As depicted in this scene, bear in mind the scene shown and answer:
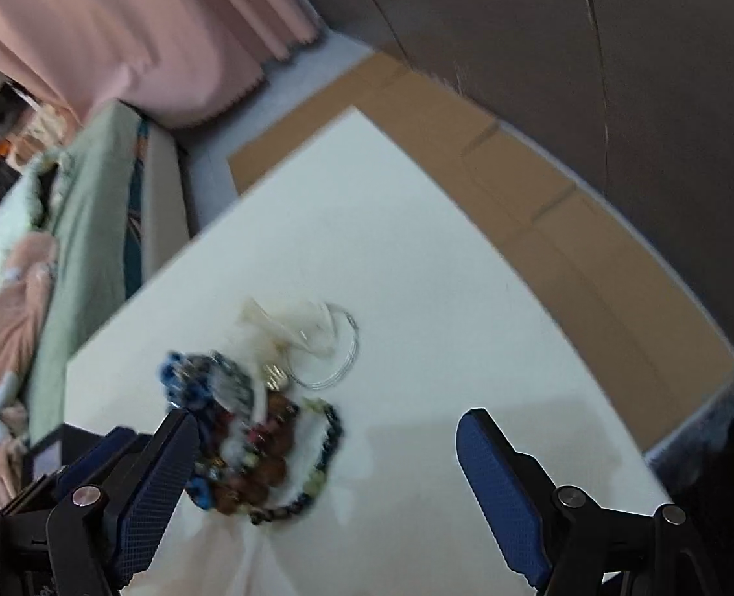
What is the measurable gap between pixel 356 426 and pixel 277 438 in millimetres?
47

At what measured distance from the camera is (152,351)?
0.999 feet

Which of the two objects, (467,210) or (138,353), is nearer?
(138,353)

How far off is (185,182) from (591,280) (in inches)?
53.14

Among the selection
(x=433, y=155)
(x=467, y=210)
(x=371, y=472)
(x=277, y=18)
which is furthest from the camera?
(x=277, y=18)

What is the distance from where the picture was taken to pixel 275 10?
1.247 metres

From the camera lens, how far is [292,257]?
0.270 meters

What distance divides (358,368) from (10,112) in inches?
105.93

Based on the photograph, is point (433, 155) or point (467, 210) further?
point (433, 155)

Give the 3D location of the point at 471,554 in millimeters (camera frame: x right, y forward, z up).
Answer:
(48, 141, -108)

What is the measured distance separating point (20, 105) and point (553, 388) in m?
2.758

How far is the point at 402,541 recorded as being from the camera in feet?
0.519

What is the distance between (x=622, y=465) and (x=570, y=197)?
25.85 inches

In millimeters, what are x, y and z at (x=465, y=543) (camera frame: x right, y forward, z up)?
(45, 145, -104)

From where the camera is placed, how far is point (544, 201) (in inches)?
27.15

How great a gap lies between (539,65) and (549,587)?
2.296 ft

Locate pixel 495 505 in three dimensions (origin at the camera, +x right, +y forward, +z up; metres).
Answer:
(0.032, 0.084, -0.049)

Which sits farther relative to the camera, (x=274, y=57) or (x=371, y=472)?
(x=274, y=57)

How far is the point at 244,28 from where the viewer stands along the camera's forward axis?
4.086ft

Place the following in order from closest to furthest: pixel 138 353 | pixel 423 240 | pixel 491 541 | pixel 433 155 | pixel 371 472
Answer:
pixel 491 541 → pixel 371 472 → pixel 423 240 → pixel 138 353 → pixel 433 155

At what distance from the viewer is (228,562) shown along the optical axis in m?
0.189

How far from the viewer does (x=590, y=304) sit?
1.880ft

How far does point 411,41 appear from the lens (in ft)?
3.007
